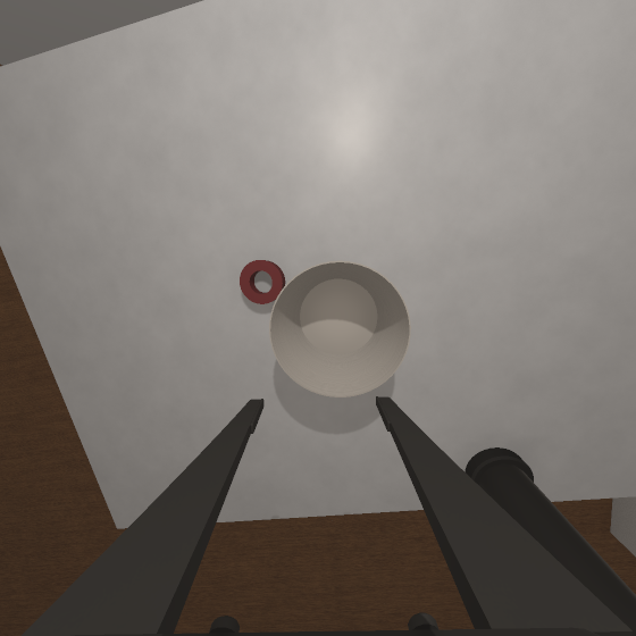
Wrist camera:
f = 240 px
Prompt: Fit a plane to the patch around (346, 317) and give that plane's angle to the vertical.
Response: 90°.

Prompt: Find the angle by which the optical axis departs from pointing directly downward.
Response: 13°.

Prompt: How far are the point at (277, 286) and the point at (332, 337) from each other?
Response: 10.7 cm.

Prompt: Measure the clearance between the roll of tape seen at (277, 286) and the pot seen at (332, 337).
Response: 2.7 cm.

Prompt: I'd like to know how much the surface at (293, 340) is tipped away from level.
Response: 75°.

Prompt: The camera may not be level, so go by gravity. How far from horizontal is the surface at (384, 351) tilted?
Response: 76°.

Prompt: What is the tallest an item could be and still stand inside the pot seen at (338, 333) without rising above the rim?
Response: 8.2 cm.

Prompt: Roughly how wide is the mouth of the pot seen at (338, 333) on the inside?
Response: 15.2 cm.

